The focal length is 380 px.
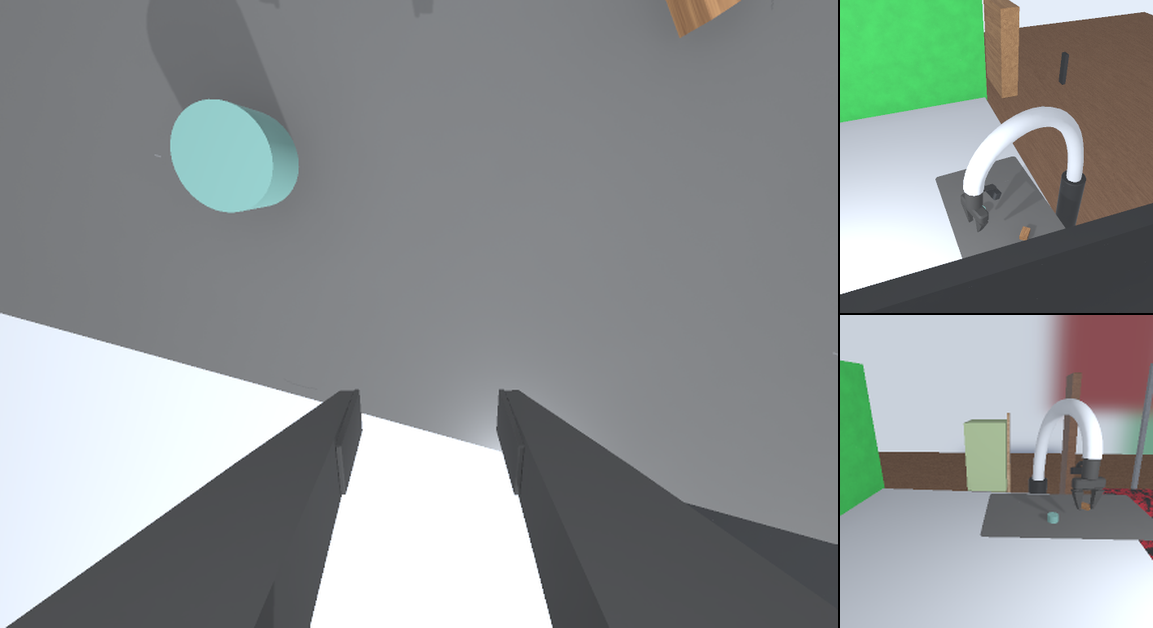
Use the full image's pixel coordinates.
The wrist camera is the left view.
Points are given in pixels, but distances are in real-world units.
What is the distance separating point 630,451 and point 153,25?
273mm

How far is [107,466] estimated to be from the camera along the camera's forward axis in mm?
220

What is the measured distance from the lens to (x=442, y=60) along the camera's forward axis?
0.136 meters

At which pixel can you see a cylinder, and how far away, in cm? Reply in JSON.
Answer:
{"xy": [233, 156], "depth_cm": 13.0}

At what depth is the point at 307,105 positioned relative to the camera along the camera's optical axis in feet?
0.475

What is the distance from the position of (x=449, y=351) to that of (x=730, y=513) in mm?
174

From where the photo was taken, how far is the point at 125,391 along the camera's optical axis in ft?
0.655

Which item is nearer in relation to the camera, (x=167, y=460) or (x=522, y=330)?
(x=522, y=330)

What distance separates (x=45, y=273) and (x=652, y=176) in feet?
0.884

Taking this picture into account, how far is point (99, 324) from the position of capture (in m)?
0.186

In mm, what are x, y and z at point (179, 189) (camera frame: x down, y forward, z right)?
(-53, 160, -101)

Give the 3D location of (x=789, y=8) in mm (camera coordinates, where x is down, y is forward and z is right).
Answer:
(-100, 124, 121)

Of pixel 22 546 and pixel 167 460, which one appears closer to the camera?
pixel 167 460

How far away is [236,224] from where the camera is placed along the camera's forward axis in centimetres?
16.3

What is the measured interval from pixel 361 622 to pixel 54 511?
208mm

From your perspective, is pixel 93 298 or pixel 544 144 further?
pixel 93 298

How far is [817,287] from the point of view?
15.5cm

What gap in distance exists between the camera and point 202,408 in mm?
200
